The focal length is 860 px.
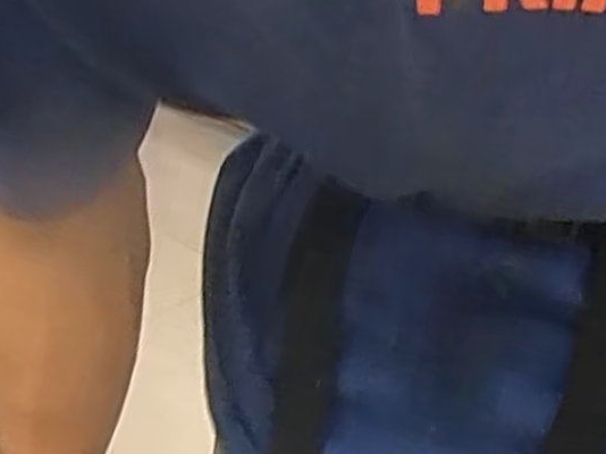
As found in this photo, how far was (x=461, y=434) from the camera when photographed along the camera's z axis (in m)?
0.47

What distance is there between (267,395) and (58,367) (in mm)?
115

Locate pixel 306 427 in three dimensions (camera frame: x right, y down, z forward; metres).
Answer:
(0.003, 0.118, 0.498)

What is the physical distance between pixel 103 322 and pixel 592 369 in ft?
0.86

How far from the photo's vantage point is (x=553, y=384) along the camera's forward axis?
0.44 metres

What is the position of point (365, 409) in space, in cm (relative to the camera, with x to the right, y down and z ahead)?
(3.7, 10.4, 48.1)

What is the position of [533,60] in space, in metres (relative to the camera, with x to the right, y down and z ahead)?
(0.075, -0.053, 0.278)

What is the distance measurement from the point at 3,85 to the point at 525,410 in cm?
29.8

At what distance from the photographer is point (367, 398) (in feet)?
1.57

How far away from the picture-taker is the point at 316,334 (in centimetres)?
48.6

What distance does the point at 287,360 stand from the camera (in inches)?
19.53

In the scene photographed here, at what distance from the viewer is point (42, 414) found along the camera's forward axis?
48.5cm

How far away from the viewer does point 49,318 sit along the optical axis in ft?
1.53

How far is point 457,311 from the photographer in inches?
17.49

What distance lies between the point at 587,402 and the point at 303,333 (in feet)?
0.53

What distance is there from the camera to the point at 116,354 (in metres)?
0.50
